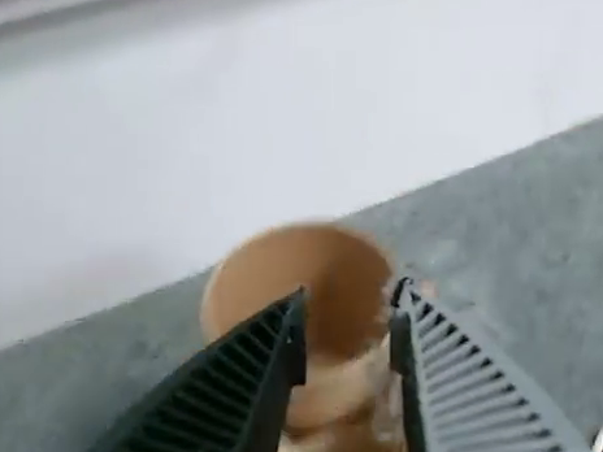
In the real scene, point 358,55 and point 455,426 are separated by 15.7 inches, point to point.
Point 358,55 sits 17.6 inches from the camera.
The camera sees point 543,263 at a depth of 17.5 inches.
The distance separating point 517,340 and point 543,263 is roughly 3.2 inches.
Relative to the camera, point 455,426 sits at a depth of 3.3 inches.
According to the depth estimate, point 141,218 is 17.9 inches from the camera.
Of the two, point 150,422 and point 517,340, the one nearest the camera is point 150,422.
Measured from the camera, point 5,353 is 18.5 inches away.
